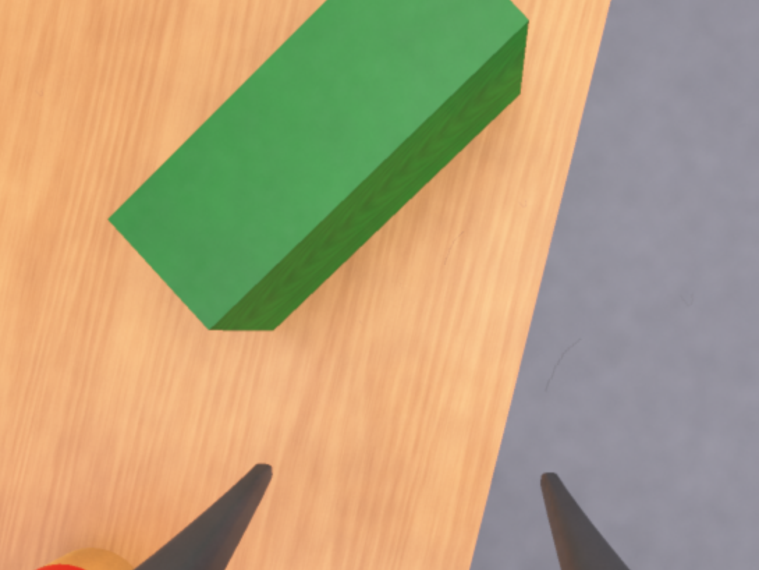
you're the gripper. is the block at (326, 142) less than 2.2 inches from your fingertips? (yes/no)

No

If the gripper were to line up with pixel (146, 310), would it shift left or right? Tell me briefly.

Going by the photo, left.

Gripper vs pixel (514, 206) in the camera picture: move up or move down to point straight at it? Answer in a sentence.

Go up to aim at pixel (514, 206).

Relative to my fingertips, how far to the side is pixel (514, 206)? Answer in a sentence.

It's 1.4 inches to the right.

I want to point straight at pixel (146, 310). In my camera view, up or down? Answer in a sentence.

Head up to aim at pixel (146, 310).

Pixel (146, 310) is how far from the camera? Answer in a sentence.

The depth is 8.1 inches.

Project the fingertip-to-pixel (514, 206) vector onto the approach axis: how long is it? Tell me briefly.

Estimated 2.2 inches.

